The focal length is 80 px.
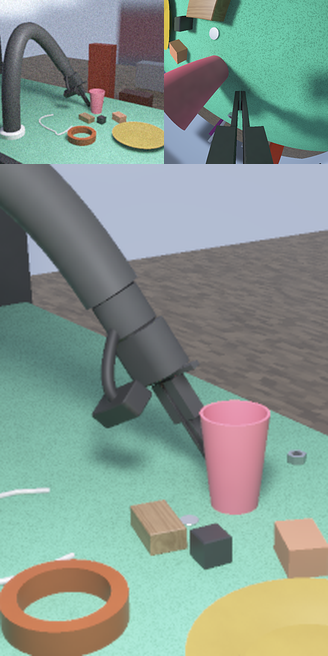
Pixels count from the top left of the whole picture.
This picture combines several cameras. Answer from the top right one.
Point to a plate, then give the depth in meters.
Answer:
(165, 31), 0.132 meters

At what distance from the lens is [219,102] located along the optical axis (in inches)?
7.47

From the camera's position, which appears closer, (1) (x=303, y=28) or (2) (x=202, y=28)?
(1) (x=303, y=28)

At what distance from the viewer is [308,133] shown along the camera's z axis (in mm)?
120

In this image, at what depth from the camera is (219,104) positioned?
194mm

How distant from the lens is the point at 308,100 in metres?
0.089

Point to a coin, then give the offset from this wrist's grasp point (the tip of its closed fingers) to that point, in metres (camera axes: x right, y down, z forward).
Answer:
(214, 33), offset (-0.034, -0.090, -0.036)

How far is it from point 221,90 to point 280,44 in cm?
13.2

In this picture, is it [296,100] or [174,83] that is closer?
[174,83]

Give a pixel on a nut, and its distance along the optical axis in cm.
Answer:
(230,114), 18.1 cm

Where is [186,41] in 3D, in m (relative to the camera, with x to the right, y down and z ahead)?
(-0.130, -0.090, 0.125)

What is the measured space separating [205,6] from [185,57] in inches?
5.62

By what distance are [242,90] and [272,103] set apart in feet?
0.177

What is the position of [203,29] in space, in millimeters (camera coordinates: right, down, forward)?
(-64, -83, 95)

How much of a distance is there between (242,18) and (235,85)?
102mm

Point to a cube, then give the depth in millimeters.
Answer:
[183, 23], 77 millimeters

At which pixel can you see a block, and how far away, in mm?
(208,9), 54 mm

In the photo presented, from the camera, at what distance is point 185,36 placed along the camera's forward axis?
0.117 metres

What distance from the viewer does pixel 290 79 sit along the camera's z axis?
0.287 feet

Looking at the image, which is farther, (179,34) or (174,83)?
(179,34)

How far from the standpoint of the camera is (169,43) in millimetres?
110

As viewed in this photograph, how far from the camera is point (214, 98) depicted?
18.8cm

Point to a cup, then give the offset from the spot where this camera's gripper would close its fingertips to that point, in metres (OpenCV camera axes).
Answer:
(188, 88), offset (-0.042, -0.015, -0.068)
